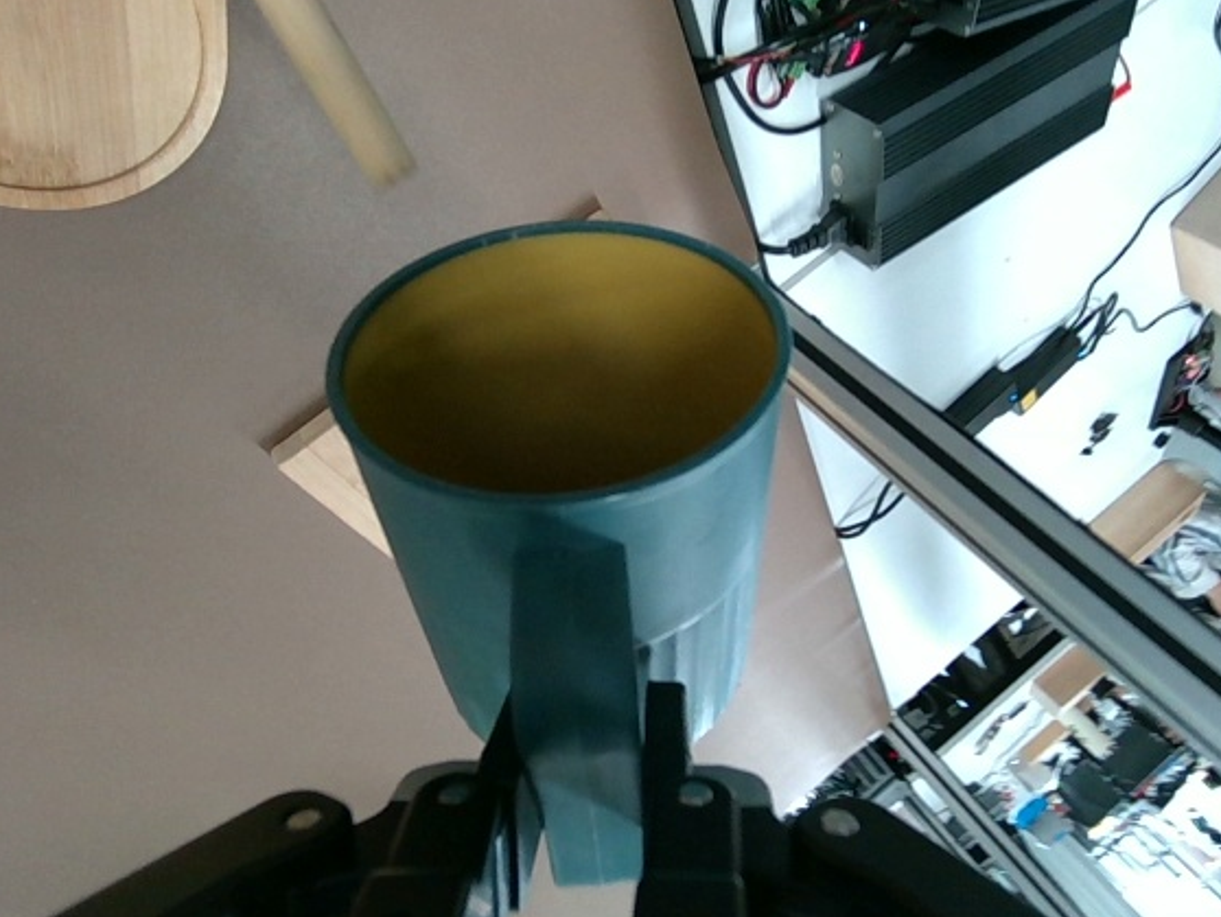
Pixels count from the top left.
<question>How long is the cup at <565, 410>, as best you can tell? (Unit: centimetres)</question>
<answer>11.0 centimetres.</answer>
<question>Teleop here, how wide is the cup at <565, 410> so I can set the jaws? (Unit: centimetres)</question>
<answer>6.6 centimetres.</answer>
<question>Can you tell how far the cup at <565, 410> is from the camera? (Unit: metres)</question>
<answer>0.192 metres.</answer>
